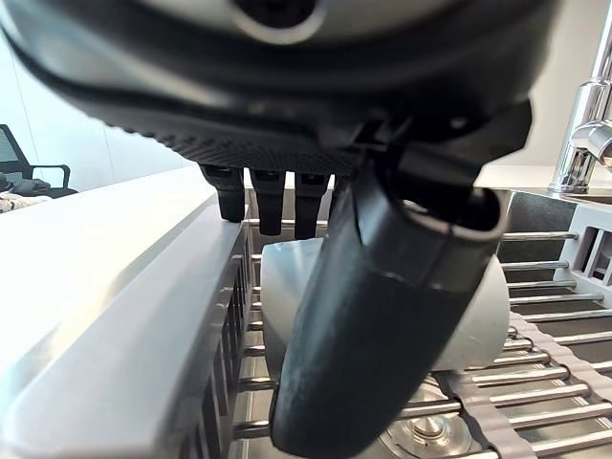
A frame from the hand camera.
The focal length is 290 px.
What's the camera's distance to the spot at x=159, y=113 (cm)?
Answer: Around 5.4 centimetres.
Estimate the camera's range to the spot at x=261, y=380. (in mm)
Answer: Around 129 millimetres.
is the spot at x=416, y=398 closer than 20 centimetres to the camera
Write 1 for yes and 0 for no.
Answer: 1
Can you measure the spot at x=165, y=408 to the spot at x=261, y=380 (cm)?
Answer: Around 8.9 centimetres.
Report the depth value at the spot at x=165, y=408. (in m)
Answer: Around 0.047 metres.
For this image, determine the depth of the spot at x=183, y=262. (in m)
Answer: Around 0.094 metres.
